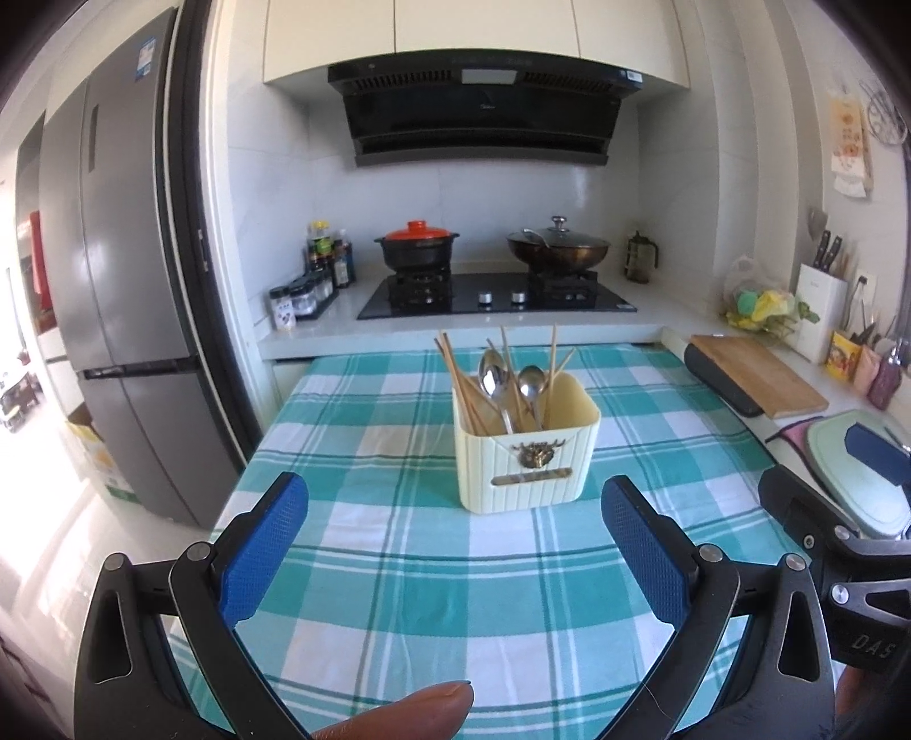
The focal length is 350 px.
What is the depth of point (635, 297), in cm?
97.6
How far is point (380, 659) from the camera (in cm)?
24.7
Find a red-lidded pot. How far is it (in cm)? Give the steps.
Location: (419, 247)
Edges: (382, 248), (452, 243)
Apparent span = sqrt((452 - 382)**2 + (248 - 243)**2) = 70 px
Actual span ~ 20.0 cm
Distance = focal length * actual span / apparent span = 350 * 20.0 / 70 = 100.0 cm
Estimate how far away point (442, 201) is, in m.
1.159
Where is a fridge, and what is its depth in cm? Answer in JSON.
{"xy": [172, 414], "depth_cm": 82.6}
